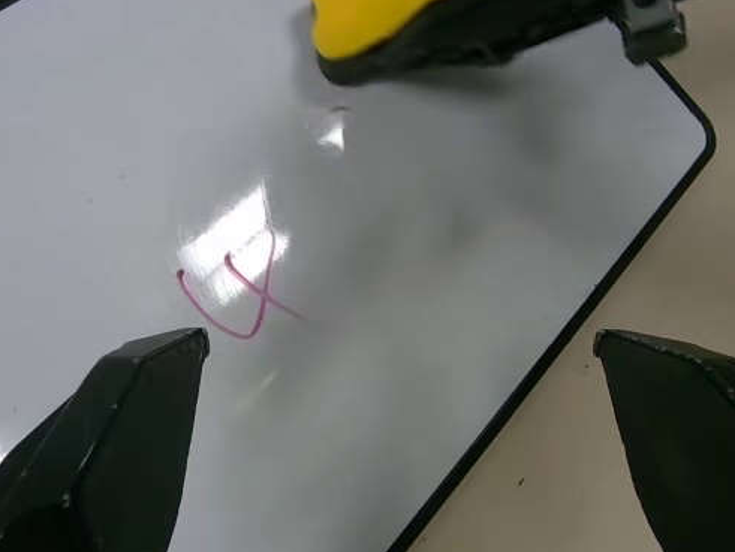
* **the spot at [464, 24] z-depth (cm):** 16
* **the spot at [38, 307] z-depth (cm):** 16
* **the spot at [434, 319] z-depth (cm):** 20
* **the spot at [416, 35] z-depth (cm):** 17
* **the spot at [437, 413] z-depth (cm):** 19
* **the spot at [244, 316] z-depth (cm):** 18
